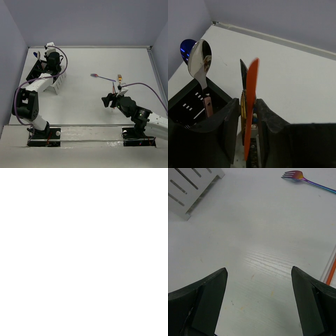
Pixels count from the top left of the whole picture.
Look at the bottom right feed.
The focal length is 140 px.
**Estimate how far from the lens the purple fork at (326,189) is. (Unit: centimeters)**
Estimated at 28.4 cm.

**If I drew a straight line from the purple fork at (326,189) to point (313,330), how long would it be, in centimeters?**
Roughly 29.9 cm in a straight line.

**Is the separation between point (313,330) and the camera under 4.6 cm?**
No.

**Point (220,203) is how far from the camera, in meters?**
Depth: 0.402 m.

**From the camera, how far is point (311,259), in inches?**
Maybe 10.0 in.

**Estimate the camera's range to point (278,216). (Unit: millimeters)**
313 mm or so.

